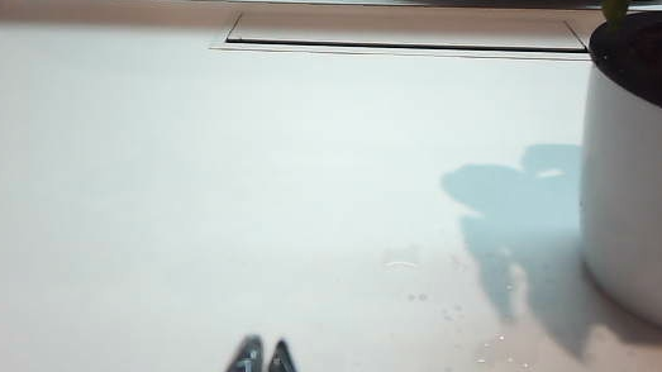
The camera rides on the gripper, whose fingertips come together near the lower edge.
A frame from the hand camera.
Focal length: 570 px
### how far is the potted plant away from the gripper tips
Report lengths in millimetres.
210

